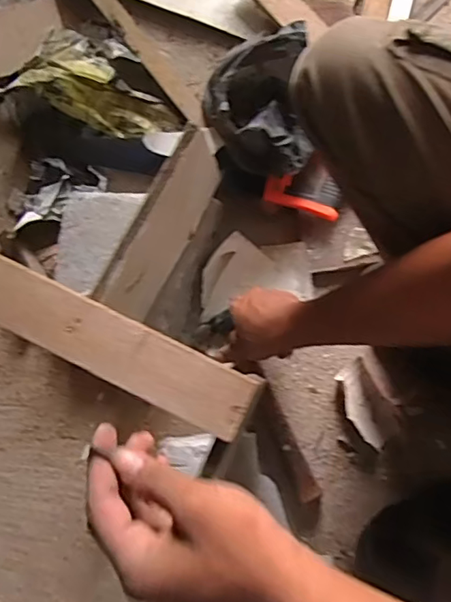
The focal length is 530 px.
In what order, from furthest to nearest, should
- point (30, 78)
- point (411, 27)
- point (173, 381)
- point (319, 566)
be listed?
point (30, 78), point (173, 381), point (411, 27), point (319, 566)

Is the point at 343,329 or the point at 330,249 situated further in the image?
the point at 330,249

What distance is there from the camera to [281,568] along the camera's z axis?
0.29 metres

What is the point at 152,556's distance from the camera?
0.30 m

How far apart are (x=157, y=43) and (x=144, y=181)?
209mm

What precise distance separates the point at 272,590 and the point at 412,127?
29.7 cm

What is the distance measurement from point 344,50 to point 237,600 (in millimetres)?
349

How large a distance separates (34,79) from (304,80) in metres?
0.45

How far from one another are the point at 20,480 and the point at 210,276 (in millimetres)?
334

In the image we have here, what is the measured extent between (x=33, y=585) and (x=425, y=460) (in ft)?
1.58

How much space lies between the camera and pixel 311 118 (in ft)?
1.28

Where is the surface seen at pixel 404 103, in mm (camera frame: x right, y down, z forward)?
(128, -141, 351)

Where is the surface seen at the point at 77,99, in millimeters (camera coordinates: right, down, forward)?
(-199, -275, 703)

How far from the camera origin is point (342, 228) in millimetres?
688

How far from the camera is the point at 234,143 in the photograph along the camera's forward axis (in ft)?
1.98

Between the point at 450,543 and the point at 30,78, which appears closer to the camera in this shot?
the point at 450,543

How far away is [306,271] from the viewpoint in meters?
0.69

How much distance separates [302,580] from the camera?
285mm

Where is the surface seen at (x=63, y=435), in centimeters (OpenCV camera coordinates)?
(-19.5, 16.0, 69.7)

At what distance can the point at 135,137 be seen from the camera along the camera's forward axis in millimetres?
743

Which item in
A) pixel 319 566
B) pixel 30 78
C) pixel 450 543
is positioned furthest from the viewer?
pixel 30 78

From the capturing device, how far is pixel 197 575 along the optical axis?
0.29 meters

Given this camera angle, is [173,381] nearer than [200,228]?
Yes
